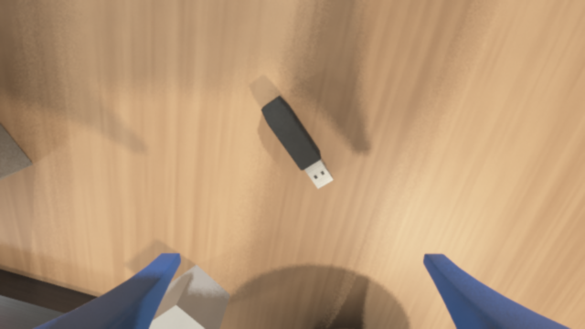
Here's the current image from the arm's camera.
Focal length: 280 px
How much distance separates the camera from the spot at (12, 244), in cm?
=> ~15.6 cm
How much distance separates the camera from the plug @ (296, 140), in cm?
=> ~11.6 cm
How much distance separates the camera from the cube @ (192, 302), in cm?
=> ~13.9 cm
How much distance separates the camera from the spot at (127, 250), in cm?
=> ~15.4 cm
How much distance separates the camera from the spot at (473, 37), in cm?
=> ~11.1 cm
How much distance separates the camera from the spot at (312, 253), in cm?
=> ~15.1 cm
